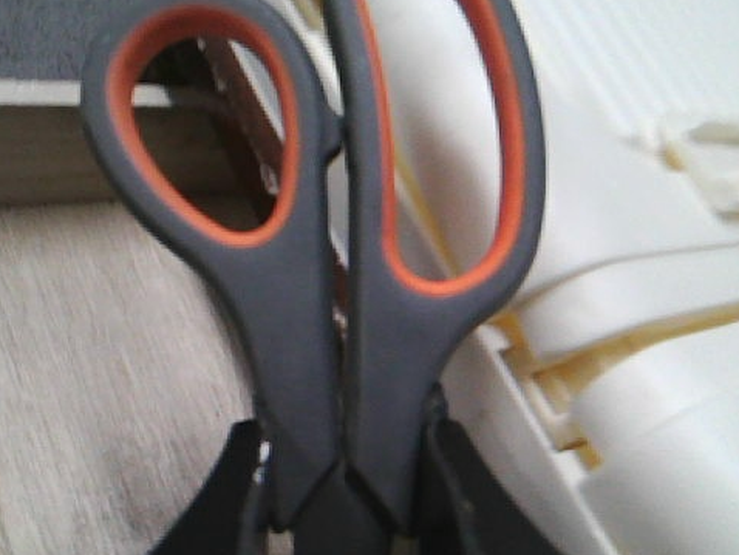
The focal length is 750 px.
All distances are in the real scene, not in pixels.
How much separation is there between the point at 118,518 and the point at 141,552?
0.01 meters

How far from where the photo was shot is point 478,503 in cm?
8.7

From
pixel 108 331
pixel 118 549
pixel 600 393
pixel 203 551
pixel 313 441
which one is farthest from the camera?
pixel 108 331

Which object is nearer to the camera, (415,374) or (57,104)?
(415,374)

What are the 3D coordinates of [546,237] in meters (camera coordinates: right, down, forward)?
(0.034, -0.008, 0.148)

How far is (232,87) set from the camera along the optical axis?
8.89 inches

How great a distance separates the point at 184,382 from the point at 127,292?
0.118 ft

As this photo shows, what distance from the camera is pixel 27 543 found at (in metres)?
0.19

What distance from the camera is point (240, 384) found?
24.5 centimetres

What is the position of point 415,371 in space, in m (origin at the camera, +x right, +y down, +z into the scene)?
(0.007, 0.014, 0.116)

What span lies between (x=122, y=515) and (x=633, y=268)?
0.15 metres

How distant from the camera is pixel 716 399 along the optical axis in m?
0.14

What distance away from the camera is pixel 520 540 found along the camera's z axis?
0.08 m

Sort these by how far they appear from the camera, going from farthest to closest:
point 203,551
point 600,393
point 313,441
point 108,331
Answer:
point 108,331 > point 600,393 > point 313,441 > point 203,551

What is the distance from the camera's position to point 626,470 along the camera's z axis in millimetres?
136

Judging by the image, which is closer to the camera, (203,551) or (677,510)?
(203,551)

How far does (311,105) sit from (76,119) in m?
0.12

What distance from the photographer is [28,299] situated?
0.744 ft

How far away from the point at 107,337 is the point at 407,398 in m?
0.15

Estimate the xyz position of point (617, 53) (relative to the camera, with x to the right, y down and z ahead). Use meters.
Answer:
(0.067, -0.061, 0.209)

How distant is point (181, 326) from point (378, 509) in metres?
0.17

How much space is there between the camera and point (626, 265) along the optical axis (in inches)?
5.86

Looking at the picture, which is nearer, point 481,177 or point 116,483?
point 481,177
